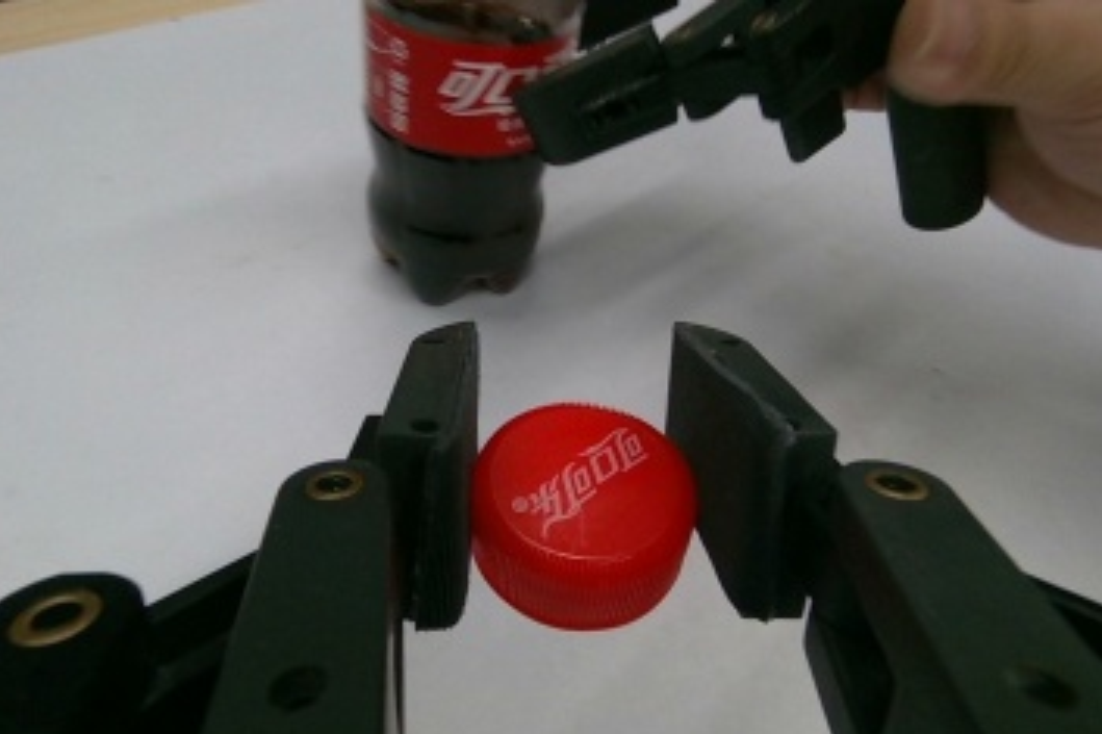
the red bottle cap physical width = 29 millimetres.
